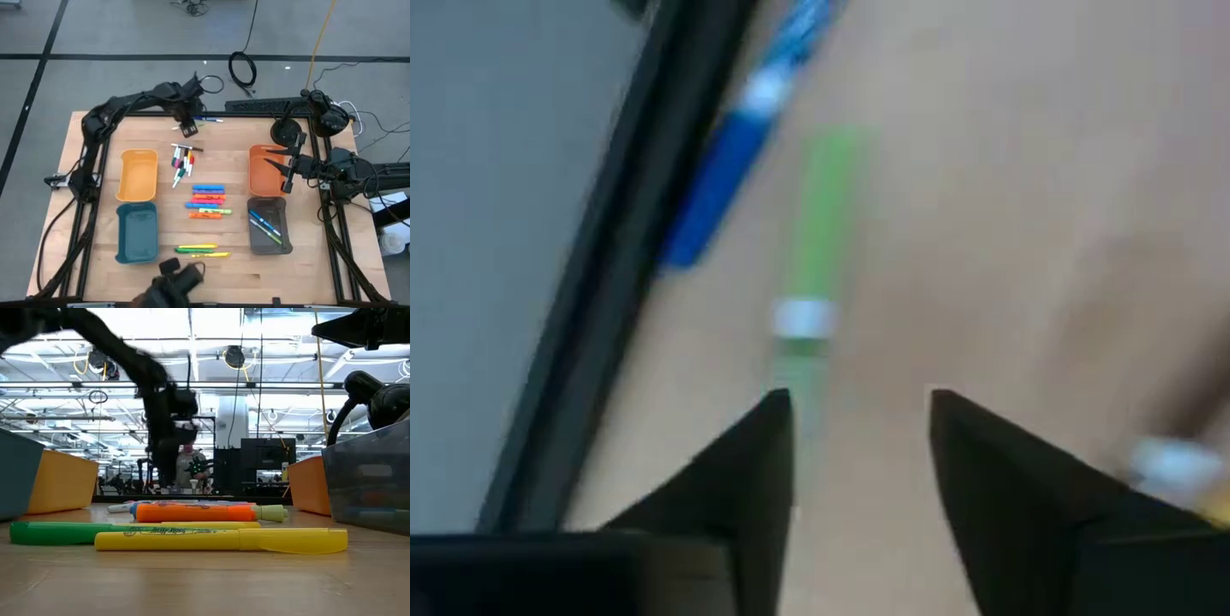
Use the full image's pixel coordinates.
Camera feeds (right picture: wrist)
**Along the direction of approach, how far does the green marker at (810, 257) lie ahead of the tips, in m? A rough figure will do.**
About 0.05 m

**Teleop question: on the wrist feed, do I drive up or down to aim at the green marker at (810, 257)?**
Up

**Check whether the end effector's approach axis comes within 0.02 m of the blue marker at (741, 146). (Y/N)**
N

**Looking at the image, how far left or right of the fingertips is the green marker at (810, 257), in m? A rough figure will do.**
Left by 0.01 m

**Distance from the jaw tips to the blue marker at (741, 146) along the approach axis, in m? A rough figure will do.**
About 0.06 m

